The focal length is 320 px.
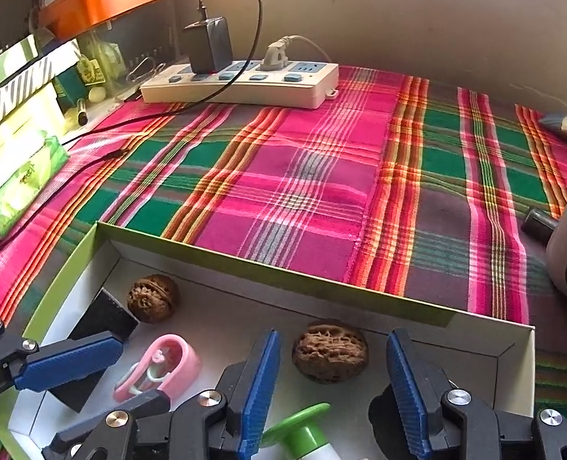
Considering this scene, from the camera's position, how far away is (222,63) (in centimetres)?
34.5

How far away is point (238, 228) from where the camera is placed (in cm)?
19.9

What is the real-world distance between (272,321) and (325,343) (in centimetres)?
4.4

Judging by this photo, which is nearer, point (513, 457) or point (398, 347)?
point (513, 457)

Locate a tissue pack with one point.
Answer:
(17,189)

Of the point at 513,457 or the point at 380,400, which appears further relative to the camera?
the point at 380,400

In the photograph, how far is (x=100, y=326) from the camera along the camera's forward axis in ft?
0.462

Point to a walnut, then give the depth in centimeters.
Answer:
(330, 355), 11.2 centimeters

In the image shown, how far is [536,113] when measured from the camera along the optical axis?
0.280m

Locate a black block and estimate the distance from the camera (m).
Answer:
(105, 319), 0.143 m

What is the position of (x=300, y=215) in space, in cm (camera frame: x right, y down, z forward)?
(1.1, -0.9, 20.1)

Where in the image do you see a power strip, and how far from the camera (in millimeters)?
(239, 86), 313 millimeters

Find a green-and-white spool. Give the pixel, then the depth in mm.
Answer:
(312,443), 93 mm

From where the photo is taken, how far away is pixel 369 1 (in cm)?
35.3

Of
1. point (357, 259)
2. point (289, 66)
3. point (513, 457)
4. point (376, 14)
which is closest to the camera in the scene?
point (513, 457)

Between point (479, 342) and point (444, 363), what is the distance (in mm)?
20

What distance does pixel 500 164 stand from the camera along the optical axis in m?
0.221

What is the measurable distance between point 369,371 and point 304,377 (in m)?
0.030

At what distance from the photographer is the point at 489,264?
159 millimetres

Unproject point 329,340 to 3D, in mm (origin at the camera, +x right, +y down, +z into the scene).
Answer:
(17, 43, 116)

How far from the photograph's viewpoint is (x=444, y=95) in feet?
1.013

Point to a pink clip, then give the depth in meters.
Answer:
[167,365], 0.132 meters

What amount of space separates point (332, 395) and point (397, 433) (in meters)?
0.035
